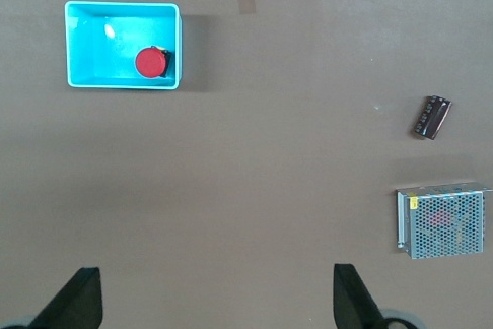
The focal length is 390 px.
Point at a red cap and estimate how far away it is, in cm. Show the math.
Pixel: (150, 60)
Edge pixels: (135, 62), (166, 62)
Apparent size = 166 - 135 = 31 px
Physical size ~ 4.0 cm
Depth = focal length * physical size / apparent size = 390 * 4.0 / 31 = 50.3 cm
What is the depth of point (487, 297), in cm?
63.5
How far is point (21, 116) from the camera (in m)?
0.581
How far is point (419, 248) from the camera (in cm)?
58.7
